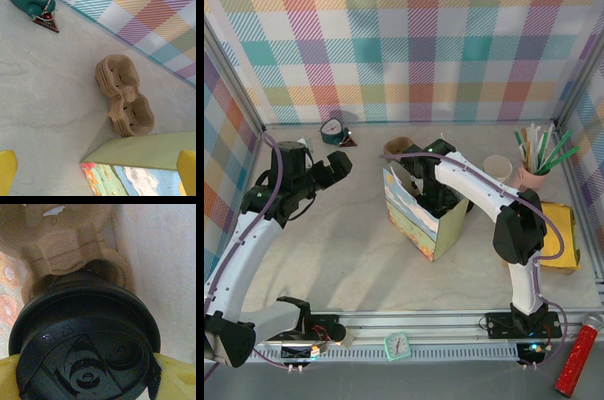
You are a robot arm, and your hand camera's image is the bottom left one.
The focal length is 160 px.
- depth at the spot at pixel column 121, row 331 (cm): 7.1
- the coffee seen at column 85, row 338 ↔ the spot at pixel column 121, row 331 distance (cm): 1.6
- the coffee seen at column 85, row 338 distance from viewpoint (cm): 7.0
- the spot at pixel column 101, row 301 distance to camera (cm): 7.8
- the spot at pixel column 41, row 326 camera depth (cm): 6.8
